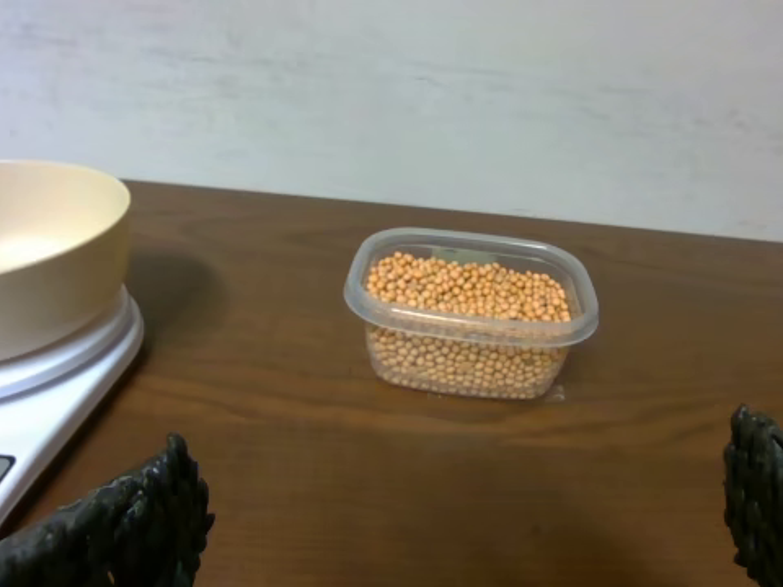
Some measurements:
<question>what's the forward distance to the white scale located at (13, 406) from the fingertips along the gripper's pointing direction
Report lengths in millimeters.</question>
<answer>152 millimeters</answer>
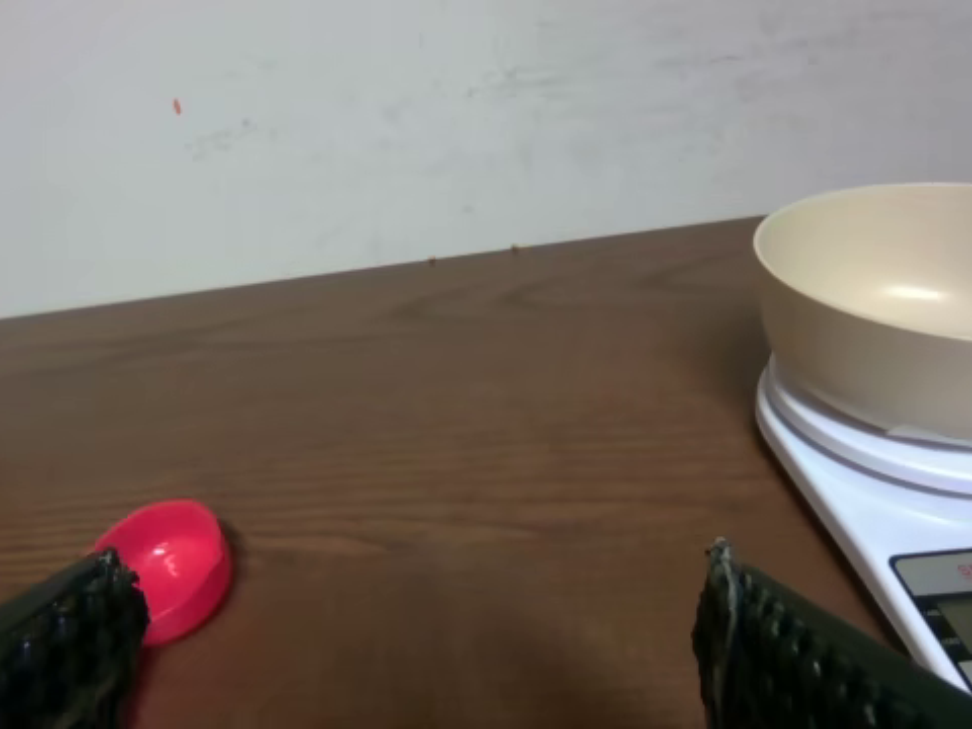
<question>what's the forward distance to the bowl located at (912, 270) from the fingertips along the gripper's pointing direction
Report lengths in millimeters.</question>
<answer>268 millimeters</answer>
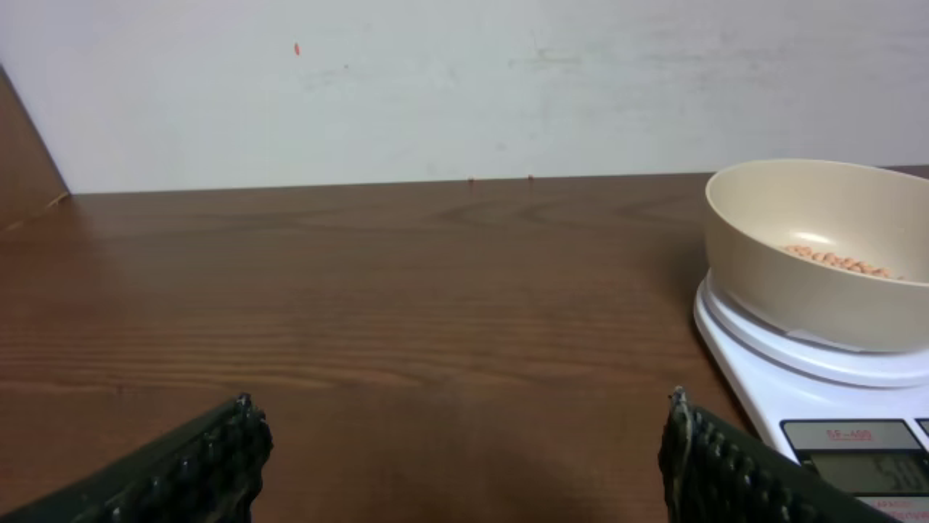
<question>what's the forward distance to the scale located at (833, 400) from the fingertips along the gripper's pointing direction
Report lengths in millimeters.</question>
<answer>132 millimeters</answer>
